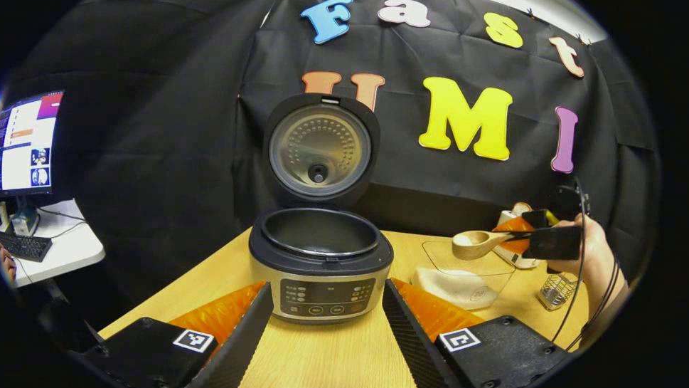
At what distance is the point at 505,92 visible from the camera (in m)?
0.562

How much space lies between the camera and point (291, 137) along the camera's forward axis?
38.4 cm

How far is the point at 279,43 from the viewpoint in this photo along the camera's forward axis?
76.4 centimetres

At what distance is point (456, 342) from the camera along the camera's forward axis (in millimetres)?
62

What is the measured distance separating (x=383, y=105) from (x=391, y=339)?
2.470 feet

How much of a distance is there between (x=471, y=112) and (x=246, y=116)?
2.756 feet

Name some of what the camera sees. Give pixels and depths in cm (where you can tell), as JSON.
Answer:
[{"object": "cooker", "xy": [319, 263], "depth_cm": 25.2}, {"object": "table", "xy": [334, 373]}]

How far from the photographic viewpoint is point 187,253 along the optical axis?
2.389ft

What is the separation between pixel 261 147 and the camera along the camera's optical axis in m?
0.819

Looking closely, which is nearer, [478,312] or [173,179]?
[478,312]

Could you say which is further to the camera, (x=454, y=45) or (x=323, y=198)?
(x=454, y=45)

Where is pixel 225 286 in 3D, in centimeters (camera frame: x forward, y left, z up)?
(32.6, 20.8, -18.7)

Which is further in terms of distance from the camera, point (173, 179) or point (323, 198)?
point (173, 179)

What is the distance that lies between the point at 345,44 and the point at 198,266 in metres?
0.971

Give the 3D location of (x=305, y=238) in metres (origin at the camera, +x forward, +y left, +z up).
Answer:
(0.391, 0.069, -0.091)

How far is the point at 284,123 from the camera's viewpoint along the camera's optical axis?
0.361 m

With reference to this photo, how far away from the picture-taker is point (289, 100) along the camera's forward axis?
0.337 m

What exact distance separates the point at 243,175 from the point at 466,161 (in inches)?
32.61
